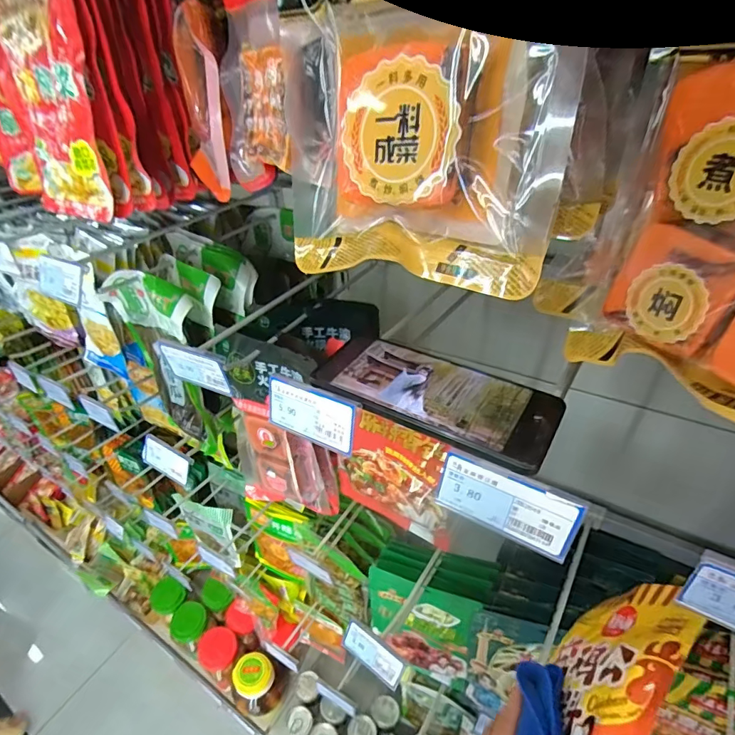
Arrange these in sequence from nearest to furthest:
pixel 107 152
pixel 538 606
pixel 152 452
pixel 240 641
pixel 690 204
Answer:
pixel 690 204 → pixel 107 152 → pixel 152 452 → pixel 538 606 → pixel 240 641

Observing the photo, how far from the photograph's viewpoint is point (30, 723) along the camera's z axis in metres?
1.147

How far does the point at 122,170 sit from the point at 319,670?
1213 millimetres

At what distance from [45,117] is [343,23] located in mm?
300

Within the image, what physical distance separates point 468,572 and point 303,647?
77.6cm

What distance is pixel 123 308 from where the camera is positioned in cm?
58.7

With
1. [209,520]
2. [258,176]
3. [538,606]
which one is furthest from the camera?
[209,520]

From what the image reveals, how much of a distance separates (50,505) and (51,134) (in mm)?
1629

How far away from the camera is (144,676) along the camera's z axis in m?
1.245

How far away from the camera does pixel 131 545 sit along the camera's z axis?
1316 mm

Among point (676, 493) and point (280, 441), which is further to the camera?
point (676, 493)

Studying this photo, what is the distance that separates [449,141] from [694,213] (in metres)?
0.125

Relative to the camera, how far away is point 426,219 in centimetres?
23.6

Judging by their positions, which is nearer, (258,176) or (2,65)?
(258,176)

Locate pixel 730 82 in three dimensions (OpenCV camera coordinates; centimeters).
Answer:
(14.4, -11.2, 21.6)

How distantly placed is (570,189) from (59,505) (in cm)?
184.2

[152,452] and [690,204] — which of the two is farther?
[152,452]

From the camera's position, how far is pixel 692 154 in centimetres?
23.2

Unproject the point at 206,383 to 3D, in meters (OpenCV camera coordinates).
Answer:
(-0.153, 0.018, 0.406)

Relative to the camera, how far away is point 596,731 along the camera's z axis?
0.974ft

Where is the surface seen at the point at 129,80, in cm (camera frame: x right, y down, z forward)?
(-18.5, -21.6, 35.1)

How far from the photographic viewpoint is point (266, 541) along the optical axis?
2.922 feet

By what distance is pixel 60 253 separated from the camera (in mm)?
611
